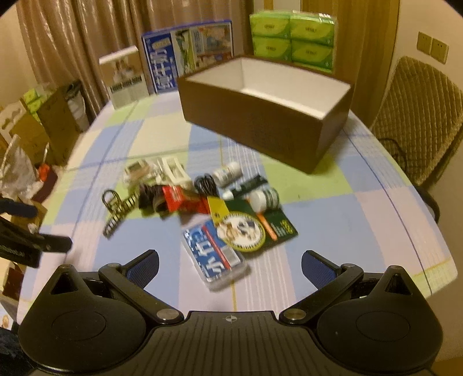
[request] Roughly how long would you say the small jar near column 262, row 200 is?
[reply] 44 millimetres
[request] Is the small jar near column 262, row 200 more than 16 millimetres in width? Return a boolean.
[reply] true
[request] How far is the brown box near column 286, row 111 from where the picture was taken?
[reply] 312 millimetres
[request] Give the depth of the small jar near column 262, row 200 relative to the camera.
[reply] 300 millimetres
